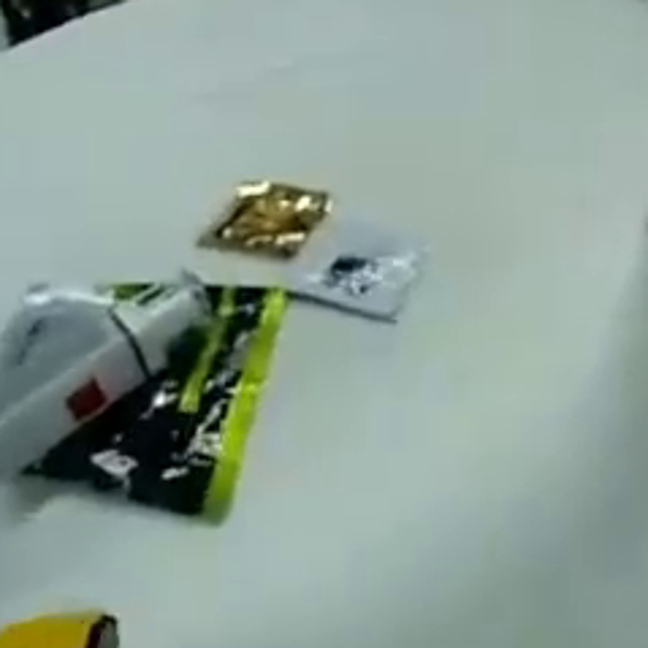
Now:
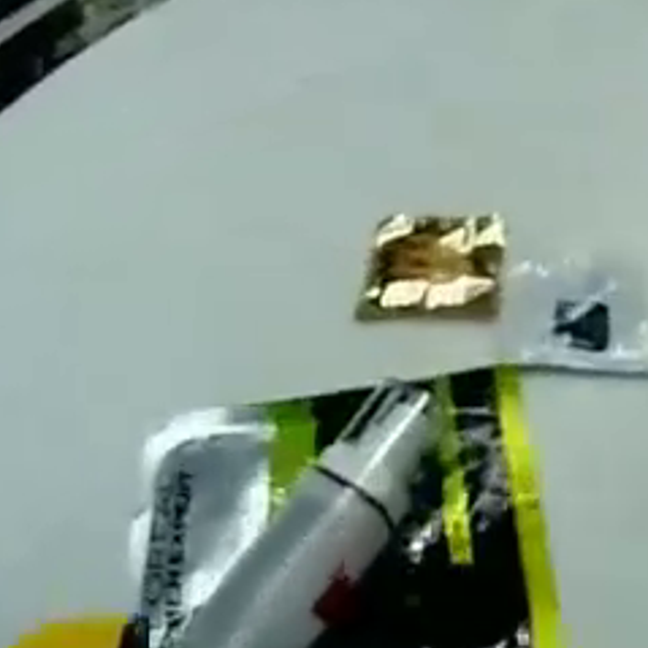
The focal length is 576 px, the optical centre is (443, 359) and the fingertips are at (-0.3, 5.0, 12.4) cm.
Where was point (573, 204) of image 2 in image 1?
[416, 202]
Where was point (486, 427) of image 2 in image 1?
[243, 323]
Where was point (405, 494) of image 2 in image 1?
[164, 353]
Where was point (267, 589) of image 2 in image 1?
[47, 384]
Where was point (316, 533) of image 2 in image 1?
[91, 356]
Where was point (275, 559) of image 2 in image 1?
[58, 366]
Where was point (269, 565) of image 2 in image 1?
[53, 369]
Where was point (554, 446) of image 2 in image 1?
[291, 352]
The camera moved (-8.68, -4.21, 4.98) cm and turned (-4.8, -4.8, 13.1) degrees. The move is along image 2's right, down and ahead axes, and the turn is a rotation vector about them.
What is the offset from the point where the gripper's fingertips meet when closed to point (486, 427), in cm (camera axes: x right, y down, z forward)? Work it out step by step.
Same point in image 1: (243, 323)
Lens distortion: small
With the camera's turn undone = (243, 323) rotated by (4.8, 4.8, -13.1) degrees = (286, 316)
Disparity in x = 286 − 486 = -200 px
Pixels from centre = 286 − 443 = -157 px
Depth = (focal length × move right − pixels from centre × move ahead) / disparity = (576 × (-8.68) − (-157) × 4.98) / (-200) = (-4999.68 − (-781.86)) / (-200) = -4217.82 / (-200) = 21.1 cm
Right of the camera = (x − centre x) × depth / focal length = (486 − 443) × 21.1 / 576 = 1.6 cm
Down from the camera = (y − centre y) × depth / focal length = (427 − 359) × 21.1 / 576 = 2.5 cm
From the fingertips = (right, down, depth) − fingertips = (1.6, 2.5, 21.1) − (-0.3, 5.0, 12.4) = (1.9, -2.5, 8.7) cm
Between the fingers? no
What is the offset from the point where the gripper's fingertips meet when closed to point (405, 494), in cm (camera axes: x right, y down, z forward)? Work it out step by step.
Same point in image 1: (164, 353)
Lens distortion: too large to triangulate
Depth ≈ 18.4 cm
Right of the camera = (x − centre x) × depth / focal length = (405 − 443) × 18.4 / 576 = -1.2 cm
Down from the camera = (y − centre y) × depth / focal length = (494 − 359) × 18.4 / 576 = 4.3 cm
From the fingertips = (right, down, depth) − fingertips = (-1.2, 4.3, 18.4) − (-0.3, 5.0, 12.4) = (-0.9, -0.7, 6.0) cm
Between the fingers? no
